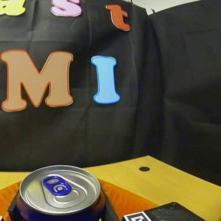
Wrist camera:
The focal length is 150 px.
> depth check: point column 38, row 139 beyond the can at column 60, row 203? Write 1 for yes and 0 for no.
1
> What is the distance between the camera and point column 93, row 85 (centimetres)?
75.2 centimetres
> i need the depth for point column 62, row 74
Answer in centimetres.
64.9 centimetres
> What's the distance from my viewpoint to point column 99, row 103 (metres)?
0.777 metres
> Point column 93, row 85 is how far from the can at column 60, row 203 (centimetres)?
71.1 centimetres
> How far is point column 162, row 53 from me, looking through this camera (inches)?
32.2 inches
